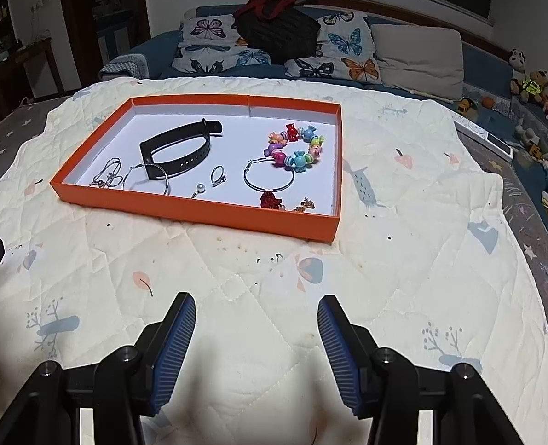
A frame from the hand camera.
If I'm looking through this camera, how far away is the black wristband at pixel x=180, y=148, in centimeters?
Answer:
30.1
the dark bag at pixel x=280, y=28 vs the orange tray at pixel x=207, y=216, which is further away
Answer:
dark bag
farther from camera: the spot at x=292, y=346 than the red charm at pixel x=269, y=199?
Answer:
No
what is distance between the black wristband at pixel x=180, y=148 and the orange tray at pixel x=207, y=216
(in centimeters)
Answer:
12.9
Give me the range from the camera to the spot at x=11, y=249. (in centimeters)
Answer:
20.5
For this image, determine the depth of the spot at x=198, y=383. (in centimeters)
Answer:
14.7
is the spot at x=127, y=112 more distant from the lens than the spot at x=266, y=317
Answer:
Yes
